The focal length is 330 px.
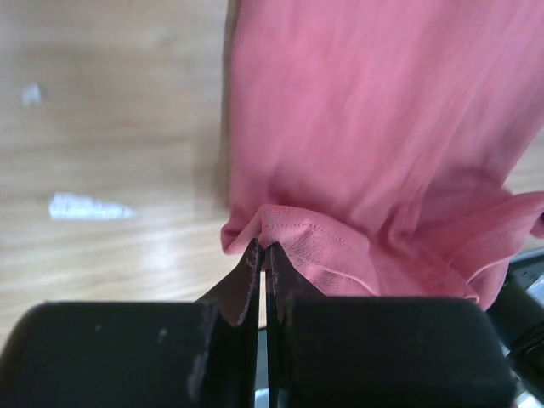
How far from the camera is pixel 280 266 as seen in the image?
0.11m

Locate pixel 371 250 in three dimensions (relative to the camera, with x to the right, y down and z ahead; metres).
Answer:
(0.064, 0.029, 0.217)

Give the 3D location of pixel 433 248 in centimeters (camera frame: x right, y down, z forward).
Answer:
(10.5, 2.8, 21.6)

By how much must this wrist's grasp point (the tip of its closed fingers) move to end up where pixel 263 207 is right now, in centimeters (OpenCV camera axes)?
(-0.1, -1.7, 0.7)

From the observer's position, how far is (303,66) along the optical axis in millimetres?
146

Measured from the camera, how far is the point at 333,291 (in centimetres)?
16.1

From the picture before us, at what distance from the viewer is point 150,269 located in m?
0.19

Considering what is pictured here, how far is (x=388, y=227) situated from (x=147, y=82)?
0.17 meters

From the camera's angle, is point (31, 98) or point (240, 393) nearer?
point (240, 393)

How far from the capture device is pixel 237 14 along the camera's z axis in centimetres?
12.4

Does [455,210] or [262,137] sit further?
[455,210]

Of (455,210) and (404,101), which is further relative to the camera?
(455,210)

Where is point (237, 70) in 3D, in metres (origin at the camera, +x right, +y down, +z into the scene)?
(-0.014, -0.055, 0.136)

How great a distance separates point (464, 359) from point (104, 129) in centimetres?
14.0

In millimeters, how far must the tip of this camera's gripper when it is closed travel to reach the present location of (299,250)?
19

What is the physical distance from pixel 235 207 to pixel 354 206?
7.7 centimetres

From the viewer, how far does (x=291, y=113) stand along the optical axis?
0.16 m

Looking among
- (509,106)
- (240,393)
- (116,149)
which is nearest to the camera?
(240,393)

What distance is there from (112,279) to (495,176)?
26.7 cm

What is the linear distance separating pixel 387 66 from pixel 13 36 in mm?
150

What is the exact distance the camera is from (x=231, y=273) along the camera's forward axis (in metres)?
0.10

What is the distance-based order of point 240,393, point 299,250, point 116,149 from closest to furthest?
1. point 240,393
2. point 116,149
3. point 299,250

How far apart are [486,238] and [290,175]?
129mm

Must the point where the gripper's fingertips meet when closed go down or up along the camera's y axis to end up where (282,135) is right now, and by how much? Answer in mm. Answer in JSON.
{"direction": "up", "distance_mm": 52}

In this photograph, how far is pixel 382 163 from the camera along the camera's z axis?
198mm

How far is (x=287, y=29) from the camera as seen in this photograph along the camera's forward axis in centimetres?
13.3

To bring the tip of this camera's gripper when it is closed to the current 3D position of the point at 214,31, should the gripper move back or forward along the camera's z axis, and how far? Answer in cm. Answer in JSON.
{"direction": "back", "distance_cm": 2.4}
